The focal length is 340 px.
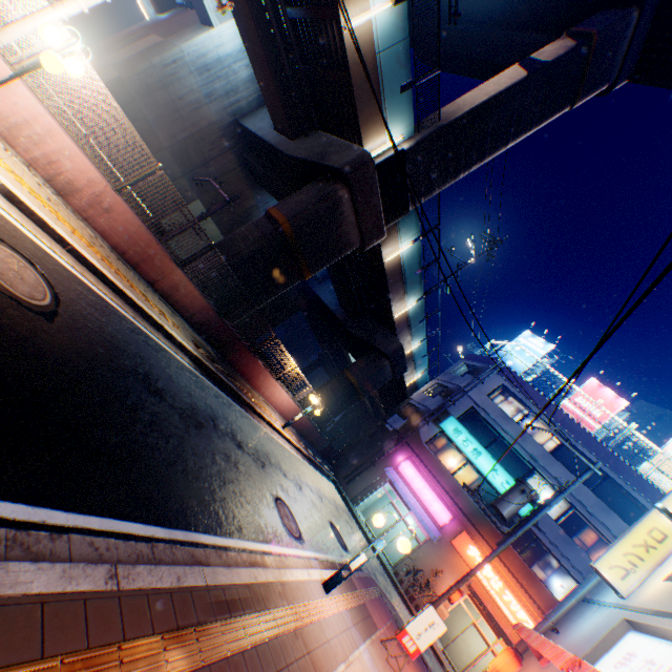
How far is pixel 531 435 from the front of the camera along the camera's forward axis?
23.8 meters

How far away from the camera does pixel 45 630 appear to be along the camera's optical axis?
2.20 metres

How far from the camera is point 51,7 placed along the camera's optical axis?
18.2 feet

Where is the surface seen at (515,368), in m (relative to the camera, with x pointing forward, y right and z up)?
(27.58, 14.69, -2.63)

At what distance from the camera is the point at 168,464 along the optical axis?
5273mm

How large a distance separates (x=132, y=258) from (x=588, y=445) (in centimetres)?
2733

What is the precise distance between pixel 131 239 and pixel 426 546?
23156 mm

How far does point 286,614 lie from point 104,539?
336 cm

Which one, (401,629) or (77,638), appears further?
(401,629)

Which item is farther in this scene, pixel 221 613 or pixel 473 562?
pixel 473 562

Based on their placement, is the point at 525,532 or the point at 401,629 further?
the point at 525,532

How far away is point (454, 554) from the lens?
20.8m

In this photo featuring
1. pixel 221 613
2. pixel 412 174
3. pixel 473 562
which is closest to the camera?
pixel 221 613

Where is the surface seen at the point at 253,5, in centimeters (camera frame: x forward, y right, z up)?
(1172, -287, 1152)

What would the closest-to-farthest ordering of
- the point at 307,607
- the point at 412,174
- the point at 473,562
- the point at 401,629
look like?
the point at 307,607 → the point at 401,629 → the point at 412,174 → the point at 473,562

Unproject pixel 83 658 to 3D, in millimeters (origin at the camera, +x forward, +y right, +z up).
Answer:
(2299, -1728, -2209)

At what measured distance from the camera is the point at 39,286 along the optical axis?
16.6 feet

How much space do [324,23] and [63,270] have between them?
11916mm

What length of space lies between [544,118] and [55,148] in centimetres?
2050

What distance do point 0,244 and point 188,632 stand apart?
5.62 meters

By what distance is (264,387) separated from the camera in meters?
16.0

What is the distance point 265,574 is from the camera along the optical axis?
5.43 meters

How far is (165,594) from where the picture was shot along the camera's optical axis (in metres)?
3.30
